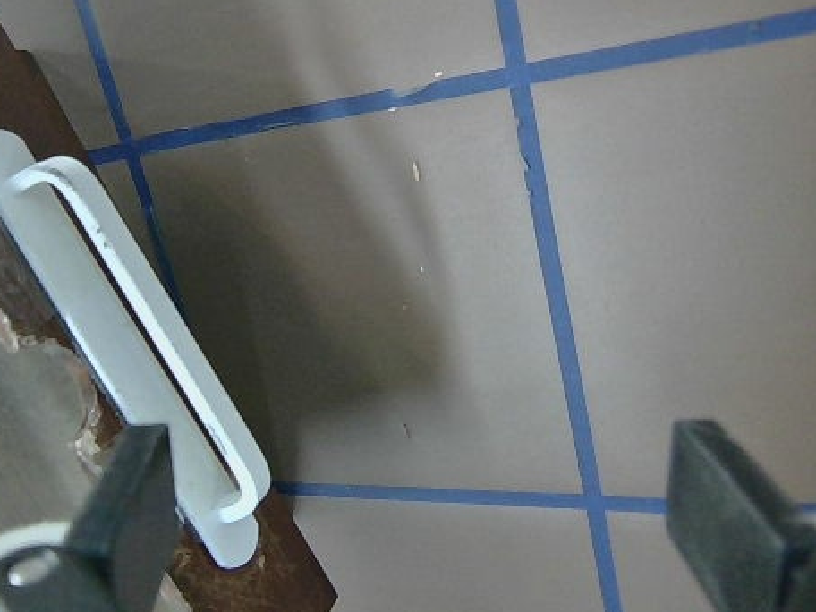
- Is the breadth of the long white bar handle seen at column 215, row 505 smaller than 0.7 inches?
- no
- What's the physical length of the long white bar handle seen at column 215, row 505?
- roughly 7.8 inches
